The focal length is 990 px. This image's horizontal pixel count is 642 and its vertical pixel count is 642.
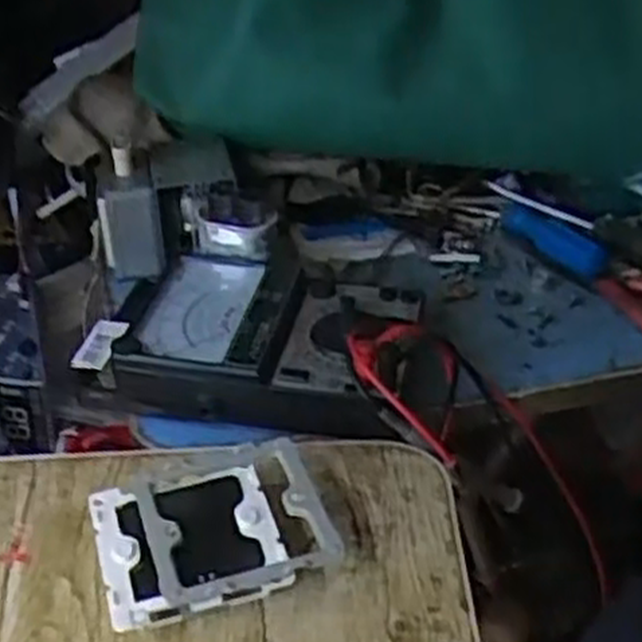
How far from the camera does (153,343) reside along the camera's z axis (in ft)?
1.88

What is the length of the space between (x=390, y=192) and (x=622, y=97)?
253 millimetres

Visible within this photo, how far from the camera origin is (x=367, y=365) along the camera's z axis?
519mm

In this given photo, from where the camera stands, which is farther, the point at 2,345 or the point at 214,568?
the point at 2,345

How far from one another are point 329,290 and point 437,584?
20.9 cm

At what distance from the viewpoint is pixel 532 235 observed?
72.7 centimetres

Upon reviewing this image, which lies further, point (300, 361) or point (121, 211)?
point (121, 211)

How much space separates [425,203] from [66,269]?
0.35 metres

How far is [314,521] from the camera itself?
461 mm

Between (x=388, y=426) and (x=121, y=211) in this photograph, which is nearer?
(x=388, y=426)

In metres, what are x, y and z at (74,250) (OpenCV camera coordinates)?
(-0.234, -0.067, 0.928)

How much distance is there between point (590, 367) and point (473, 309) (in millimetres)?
89

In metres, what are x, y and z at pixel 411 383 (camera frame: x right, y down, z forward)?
(0.053, 0.037, 0.581)

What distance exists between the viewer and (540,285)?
68.3cm

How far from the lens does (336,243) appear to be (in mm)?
721

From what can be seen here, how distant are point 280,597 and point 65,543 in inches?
4.69

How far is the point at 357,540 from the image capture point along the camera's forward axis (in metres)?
0.49

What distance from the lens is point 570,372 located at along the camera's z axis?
607 millimetres

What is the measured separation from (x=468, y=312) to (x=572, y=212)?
0.12 m

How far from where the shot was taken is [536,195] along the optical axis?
0.76 m

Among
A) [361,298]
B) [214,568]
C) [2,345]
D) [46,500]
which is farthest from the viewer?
[2,345]

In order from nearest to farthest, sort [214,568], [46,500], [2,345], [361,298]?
1. [214,568]
2. [46,500]
3. [361,298]
4. [2,345]

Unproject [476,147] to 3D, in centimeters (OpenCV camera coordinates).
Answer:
(13.1, -14.7, 85.0)
